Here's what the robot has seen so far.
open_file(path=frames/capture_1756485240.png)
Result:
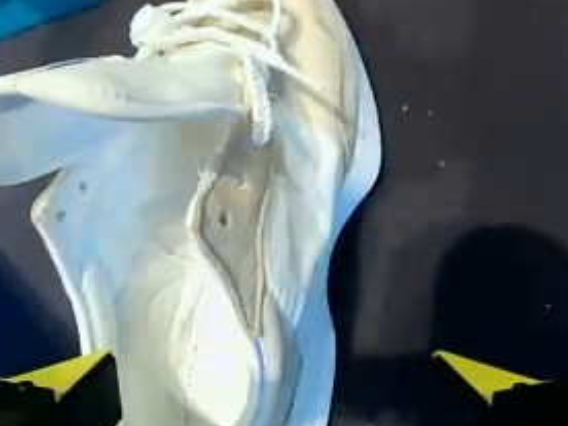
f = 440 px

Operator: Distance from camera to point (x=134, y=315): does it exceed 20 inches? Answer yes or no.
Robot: no
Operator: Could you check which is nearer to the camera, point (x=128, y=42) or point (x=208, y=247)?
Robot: point (x=208, y=247)
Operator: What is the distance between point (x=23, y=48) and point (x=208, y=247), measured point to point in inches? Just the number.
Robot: 15.1
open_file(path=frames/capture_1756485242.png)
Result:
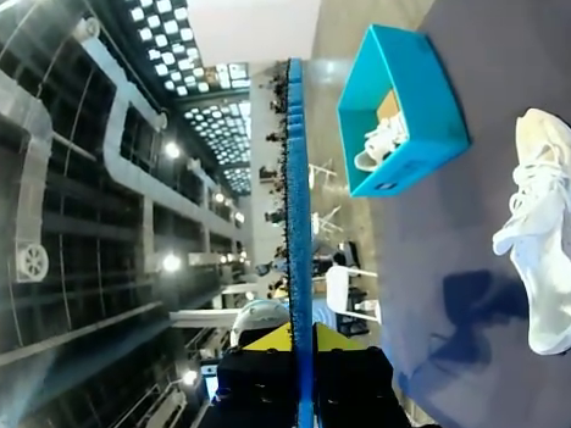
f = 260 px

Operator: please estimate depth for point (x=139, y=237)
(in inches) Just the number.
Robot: 238.0
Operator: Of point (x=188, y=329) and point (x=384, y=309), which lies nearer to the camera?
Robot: point (x=384, y=309)
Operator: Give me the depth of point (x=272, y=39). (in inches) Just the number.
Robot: 195.8
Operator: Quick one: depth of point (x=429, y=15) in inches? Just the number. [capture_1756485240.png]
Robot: 8.6
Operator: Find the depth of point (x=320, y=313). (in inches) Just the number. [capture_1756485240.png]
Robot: 7.6
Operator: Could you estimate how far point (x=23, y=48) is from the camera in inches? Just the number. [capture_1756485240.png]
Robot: 14.1
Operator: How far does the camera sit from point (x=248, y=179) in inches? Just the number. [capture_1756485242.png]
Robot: 313.0
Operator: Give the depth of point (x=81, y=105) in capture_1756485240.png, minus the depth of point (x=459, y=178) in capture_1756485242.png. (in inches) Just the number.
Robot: -12.7
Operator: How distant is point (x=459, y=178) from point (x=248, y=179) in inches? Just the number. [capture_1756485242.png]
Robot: 305.2
